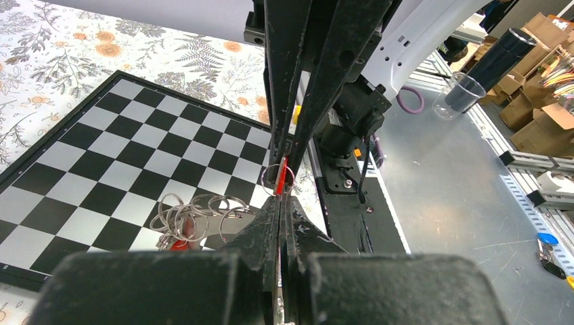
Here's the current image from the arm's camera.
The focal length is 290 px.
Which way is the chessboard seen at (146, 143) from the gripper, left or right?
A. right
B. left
B
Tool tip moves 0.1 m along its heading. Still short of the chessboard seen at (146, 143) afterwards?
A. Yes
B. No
A
